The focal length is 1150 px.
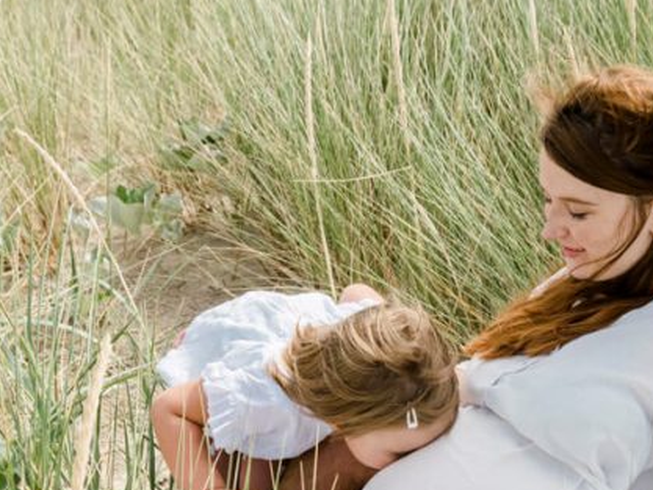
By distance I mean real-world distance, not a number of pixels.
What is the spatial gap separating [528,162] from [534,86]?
0.75m

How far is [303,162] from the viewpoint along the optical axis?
117 inches

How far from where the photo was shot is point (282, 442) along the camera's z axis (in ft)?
5.83

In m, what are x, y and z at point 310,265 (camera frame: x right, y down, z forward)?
(-0.04, 0.05, 2.95)

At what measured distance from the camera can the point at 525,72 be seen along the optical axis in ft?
8.66

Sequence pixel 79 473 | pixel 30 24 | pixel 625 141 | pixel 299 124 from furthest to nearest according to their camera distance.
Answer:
1. pixel 30 24
2. pixel 299 124
3. pixel 625 141
4. pixel 79 473

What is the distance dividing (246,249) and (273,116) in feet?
1.19

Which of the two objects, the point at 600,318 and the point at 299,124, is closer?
the point at 600,318

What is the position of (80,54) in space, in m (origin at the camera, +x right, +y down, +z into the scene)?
(-0.87, -0.68, 4.41)

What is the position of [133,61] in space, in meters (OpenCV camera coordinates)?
(-0.67, -0.64, 4.31)

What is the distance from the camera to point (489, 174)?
2.46m

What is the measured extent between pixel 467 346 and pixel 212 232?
5.49 feet

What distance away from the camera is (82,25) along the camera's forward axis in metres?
5.18

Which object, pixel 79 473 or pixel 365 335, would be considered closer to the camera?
pixel 79 473

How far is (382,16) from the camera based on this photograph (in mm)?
2985

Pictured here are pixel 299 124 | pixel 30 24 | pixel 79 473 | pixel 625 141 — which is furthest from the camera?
pixel 30 24

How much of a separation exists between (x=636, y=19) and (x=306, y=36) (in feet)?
3.23

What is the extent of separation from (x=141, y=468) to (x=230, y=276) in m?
1.24

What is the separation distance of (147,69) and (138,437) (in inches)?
101

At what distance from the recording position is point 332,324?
169cm

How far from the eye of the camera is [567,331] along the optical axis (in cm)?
165

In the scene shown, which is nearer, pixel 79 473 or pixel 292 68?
pixel 79 473

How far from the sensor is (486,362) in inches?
68.4
